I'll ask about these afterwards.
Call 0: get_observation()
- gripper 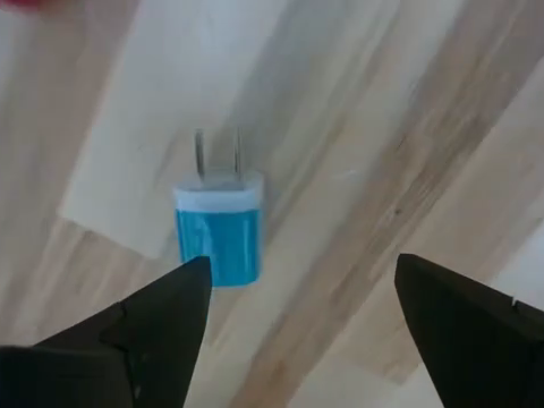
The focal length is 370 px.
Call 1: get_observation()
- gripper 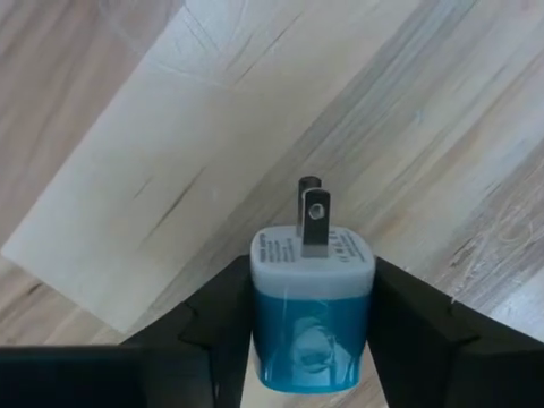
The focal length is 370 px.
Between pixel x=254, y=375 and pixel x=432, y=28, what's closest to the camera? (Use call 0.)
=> pixel x=432, y=28
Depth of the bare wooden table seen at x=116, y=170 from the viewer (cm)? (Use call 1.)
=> 10.1 cm
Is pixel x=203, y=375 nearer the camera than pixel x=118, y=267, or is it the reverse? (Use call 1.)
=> pixel x=203, y=375
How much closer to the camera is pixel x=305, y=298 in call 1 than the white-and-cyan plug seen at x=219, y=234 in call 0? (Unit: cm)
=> 3.5 cm
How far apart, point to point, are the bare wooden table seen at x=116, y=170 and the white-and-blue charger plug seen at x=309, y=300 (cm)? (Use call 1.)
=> 6.3 cm
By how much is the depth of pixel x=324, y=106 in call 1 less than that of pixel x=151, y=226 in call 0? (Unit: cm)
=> 4.8 cm
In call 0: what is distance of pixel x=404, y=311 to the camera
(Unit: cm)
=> 10.1 cm
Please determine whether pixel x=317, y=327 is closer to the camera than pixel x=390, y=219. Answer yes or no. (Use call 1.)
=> yes
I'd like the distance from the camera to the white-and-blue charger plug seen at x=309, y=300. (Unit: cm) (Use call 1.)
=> 8.2 cm
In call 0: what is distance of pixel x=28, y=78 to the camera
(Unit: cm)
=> 13.0 cm
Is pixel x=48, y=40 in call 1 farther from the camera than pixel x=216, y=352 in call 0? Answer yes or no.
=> no
